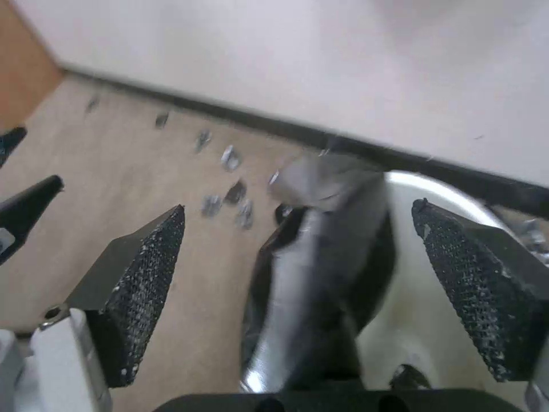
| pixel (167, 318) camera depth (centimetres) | 59 |
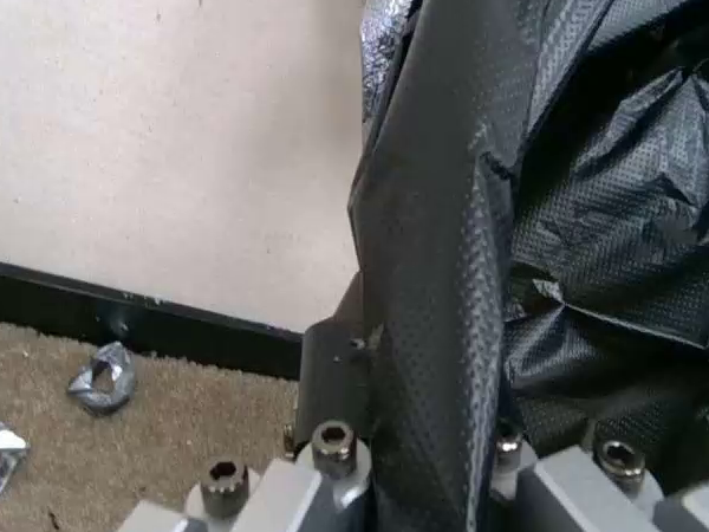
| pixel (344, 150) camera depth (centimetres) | 48 |
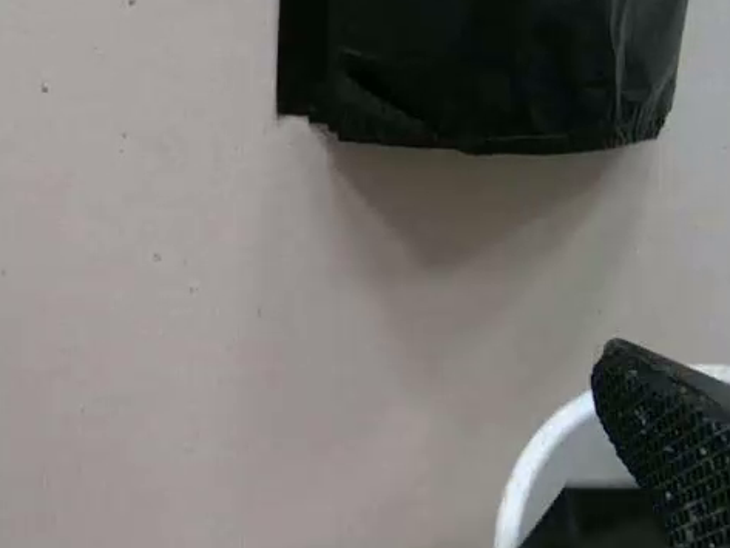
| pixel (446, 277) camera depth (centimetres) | 61 |
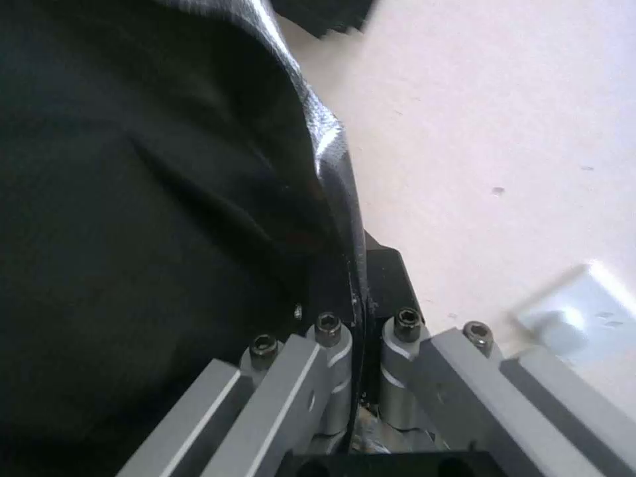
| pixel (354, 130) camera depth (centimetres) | 35 |
